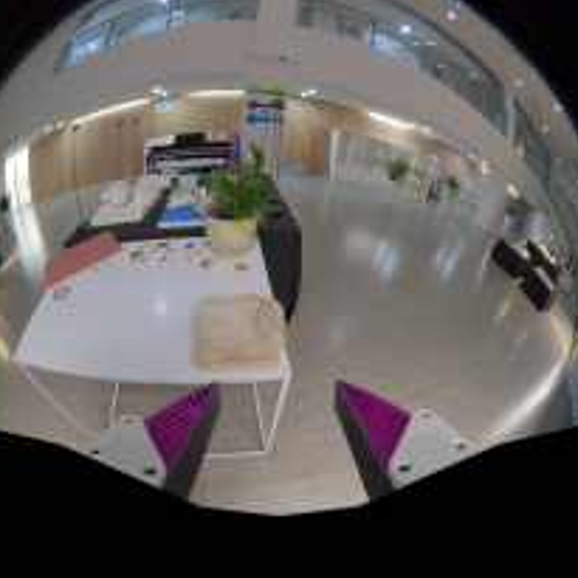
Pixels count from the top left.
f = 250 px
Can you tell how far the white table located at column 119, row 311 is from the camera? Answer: Approximately 54.4 centimeters.
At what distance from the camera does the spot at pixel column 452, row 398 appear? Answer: Approximately 132.8 centimeters.
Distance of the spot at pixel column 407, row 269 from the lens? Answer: Approximately 267.1 centimeters.
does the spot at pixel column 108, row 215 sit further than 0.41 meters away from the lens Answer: Yes.
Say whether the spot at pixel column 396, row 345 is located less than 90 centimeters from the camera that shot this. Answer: No.
